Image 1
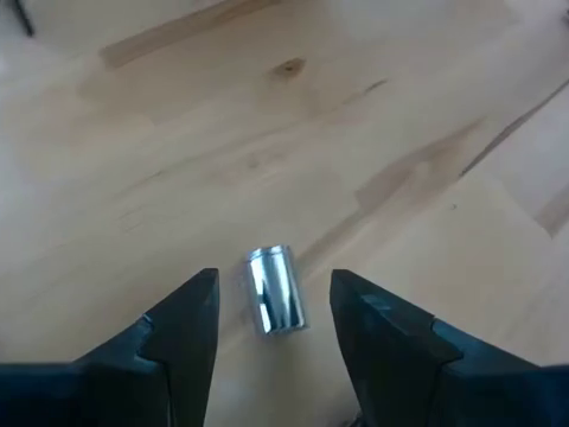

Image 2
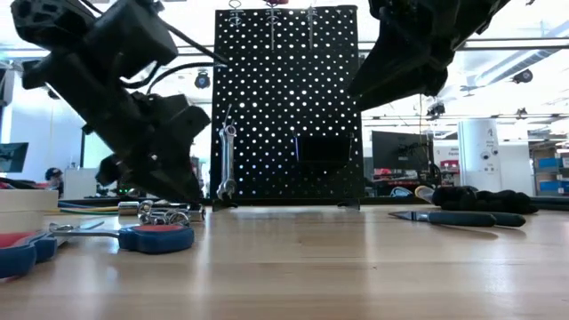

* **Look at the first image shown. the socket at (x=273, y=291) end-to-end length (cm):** 2.6
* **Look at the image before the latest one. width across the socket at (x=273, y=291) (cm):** 1.5
